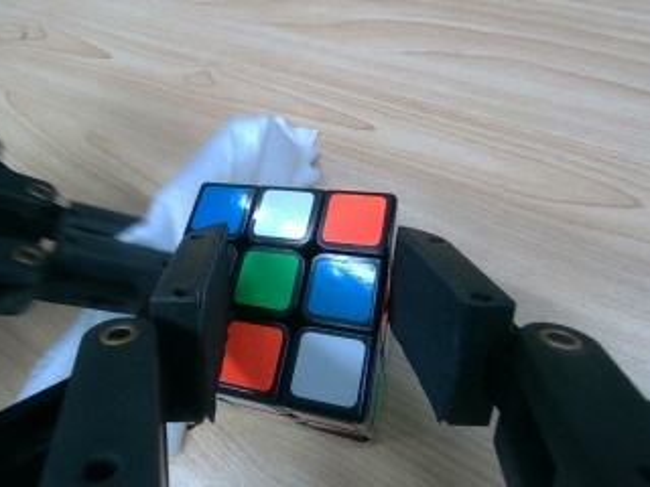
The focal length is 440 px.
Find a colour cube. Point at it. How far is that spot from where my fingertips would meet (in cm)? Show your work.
Where the fingertips would meet: at (302, 277), depth ≈ 11.2 cm
Colour cube: at (311, 236), depth ≈ 9.5 cm
Ahead = object depth − fingertip depth = 9.5 − 11.2 = -1.7 cm
Right of the fingertips ≈ 0.1 cm
Down from the fingertips ≈ -1.0 cm
Straight-line distance = √(ahead² + right² + down²) = √((-1.7)² + 0.1² + (-1.0)²) = 2.0 cm
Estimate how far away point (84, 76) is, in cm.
26.8
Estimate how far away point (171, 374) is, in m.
0.072
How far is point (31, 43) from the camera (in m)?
0.303
